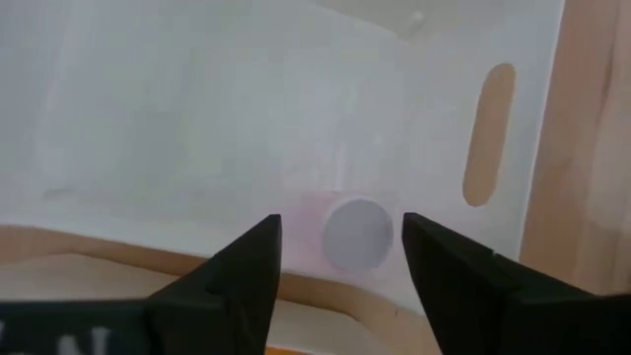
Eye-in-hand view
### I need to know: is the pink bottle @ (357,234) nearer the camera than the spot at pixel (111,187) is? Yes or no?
Yes.

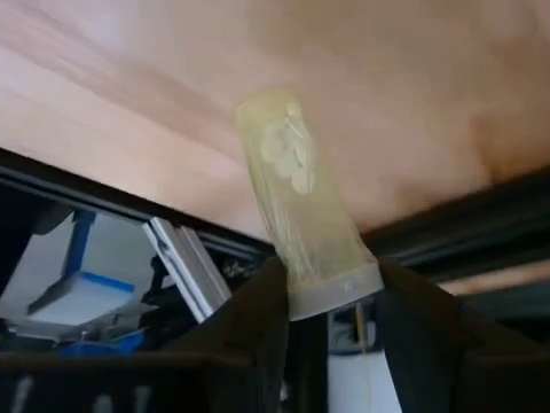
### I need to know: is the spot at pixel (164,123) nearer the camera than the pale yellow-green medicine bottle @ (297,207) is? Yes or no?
No.

